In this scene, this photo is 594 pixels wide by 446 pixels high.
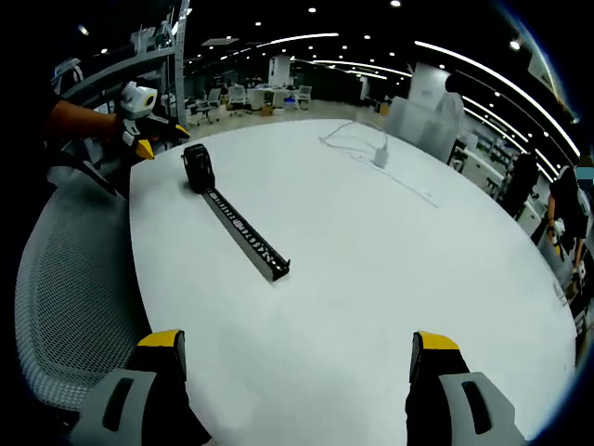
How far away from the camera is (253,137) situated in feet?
1.882

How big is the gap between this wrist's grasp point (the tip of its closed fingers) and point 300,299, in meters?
0.084

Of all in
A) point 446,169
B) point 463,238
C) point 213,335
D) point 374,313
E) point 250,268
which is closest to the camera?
point 213,335

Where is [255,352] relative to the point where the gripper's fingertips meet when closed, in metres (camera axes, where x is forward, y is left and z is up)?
(0.036, 0.046, -0.049)

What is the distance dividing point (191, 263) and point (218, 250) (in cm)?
4.0

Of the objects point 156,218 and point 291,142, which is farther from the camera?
point 291,142

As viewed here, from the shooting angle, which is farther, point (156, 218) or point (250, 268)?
point (156, 218)

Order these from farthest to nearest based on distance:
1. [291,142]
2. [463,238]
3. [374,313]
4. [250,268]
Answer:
1. [291,142]
2. [463,238]
3. [250,268]
4. [374,313]

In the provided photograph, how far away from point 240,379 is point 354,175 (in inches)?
17.72

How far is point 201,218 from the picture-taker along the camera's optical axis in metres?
0.282

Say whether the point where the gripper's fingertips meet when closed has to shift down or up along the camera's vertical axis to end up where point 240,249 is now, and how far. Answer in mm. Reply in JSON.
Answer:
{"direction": "up", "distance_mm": 44}

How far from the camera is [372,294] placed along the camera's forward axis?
0.222 m

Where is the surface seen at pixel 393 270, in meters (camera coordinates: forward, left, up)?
(0.251, -0.132, -0.049)

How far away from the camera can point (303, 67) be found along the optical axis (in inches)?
148.36

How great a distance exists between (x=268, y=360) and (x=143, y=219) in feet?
0.999

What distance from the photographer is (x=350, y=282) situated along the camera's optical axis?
0.231 meters

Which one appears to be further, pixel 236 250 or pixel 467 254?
pixel 467 254

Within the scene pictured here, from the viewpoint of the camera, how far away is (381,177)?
462mm

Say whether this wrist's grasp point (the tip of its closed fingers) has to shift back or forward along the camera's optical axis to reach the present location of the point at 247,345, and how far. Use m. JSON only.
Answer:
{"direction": "forward", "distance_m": 0.040}

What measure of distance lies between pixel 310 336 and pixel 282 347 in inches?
1.19

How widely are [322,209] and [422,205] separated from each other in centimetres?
26.0

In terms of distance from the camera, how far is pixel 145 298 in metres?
0.174

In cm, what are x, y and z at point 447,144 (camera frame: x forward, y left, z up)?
(75.2, -80.1, 49.6)

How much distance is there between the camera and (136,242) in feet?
0.754

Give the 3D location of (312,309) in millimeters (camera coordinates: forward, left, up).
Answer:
(201, -14, -79)

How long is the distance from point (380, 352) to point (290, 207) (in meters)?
0.250

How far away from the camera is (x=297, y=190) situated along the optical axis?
0.359 m
